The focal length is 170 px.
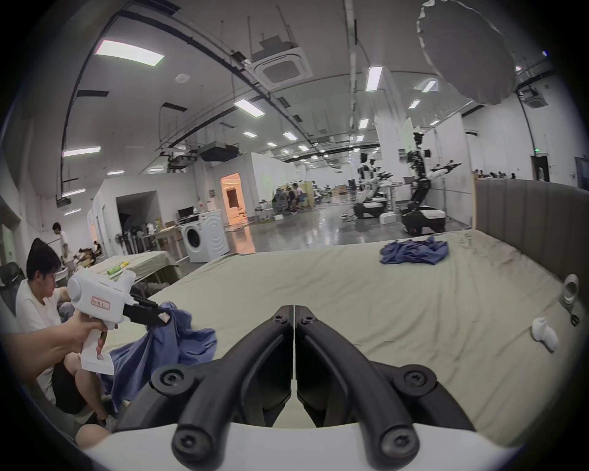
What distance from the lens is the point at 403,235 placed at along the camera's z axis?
2333 mm

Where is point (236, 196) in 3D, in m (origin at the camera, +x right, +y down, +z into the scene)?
(-2.661, -1.831, 7.656)

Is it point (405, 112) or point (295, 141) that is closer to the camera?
point (405, 112)

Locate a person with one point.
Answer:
(39, 303)

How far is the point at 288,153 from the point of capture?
7.84m

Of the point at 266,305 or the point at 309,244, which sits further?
the point at 309,244

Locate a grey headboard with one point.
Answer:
(536, 216)

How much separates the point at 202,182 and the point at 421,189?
26.394ft

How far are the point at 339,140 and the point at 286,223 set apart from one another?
5.27m

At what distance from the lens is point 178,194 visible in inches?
256.47

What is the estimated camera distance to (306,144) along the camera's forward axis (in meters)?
7.66

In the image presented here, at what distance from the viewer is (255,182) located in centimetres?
712.4

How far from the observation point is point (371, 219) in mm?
3787

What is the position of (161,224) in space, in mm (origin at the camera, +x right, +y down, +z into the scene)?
(-2615, -226, 2796)

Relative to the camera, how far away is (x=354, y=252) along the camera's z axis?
91.1 cm

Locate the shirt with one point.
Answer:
[179,337]

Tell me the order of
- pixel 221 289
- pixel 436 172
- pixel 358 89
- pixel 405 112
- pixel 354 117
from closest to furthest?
pixel 221 289 → pixel 436 172 → pixel 405 112 → pixel 358 89 → pixel 354 117

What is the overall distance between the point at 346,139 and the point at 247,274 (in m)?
8.66

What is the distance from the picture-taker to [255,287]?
0.73 m

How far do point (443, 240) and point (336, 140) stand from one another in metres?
8.33
